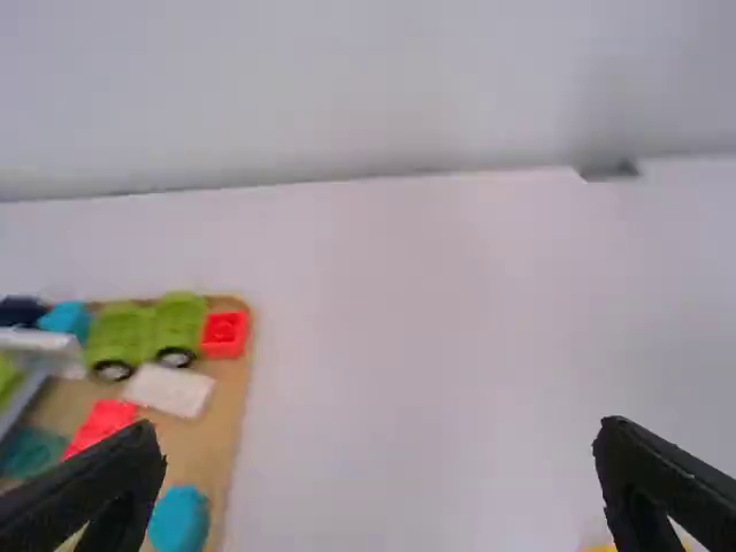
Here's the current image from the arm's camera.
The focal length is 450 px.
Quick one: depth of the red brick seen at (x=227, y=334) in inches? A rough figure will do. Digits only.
14
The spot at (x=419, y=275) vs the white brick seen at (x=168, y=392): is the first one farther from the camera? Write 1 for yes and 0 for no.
1
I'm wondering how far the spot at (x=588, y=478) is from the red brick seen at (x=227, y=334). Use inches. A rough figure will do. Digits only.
11
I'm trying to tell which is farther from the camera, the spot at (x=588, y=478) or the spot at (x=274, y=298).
spot at (x=274, y=298)
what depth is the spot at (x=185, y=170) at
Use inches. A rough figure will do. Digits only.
21
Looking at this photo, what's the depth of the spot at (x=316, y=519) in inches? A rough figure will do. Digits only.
11
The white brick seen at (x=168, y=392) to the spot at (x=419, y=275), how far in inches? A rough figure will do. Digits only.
9
